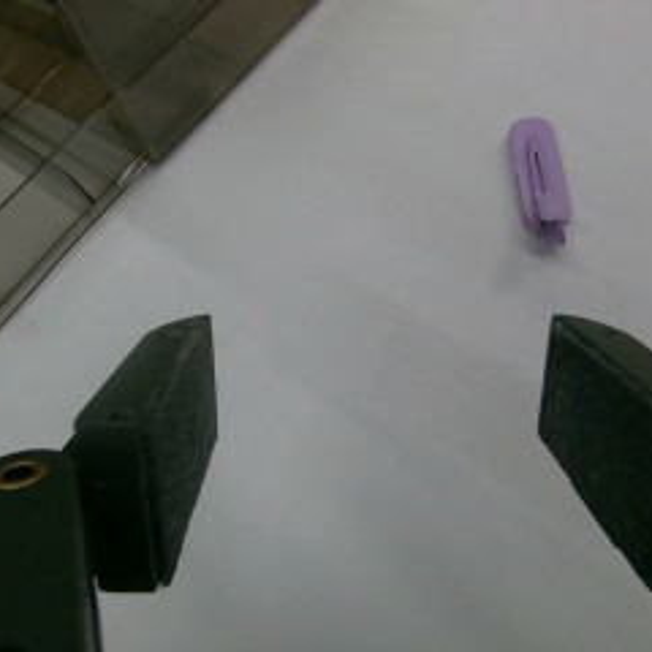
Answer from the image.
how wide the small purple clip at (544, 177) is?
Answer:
16 mm
